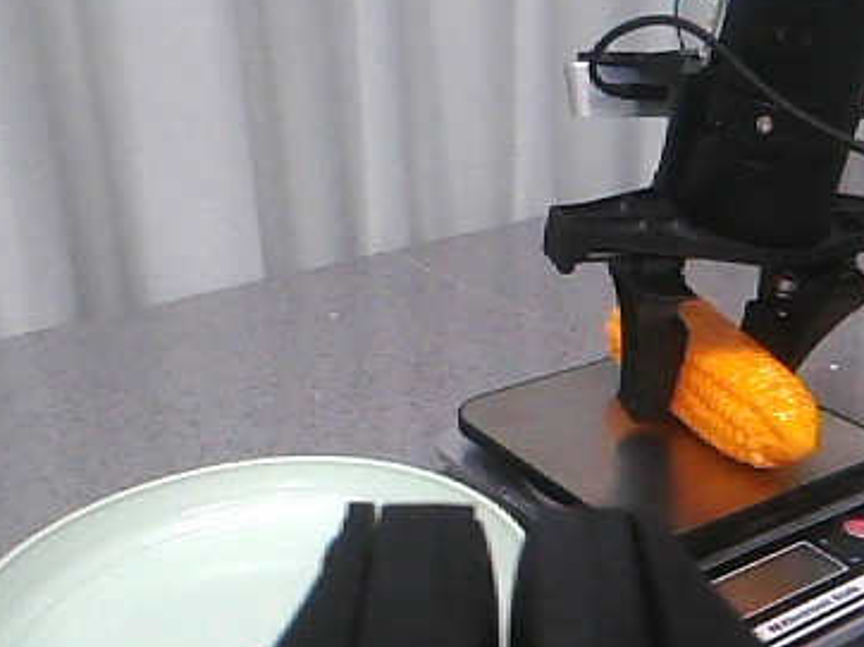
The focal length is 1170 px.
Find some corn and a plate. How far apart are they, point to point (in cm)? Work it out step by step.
Corn: at (736, 399), depth ≈ 45.8 cm
Plate: at (110, 638), depth ≈ 42.0 cm
Difference in the image plane ≈ 24.5 cm
Depth difference = 45.8 - 42.0 = 3.8 cm
Distance = sqrt(difference in the image plane^2 + depth difference^2) = sqrt(24.5^2 + 3.8^2) = 24.8 cm
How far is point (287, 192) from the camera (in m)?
0.818
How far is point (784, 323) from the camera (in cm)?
48.2
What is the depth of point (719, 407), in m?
0.462
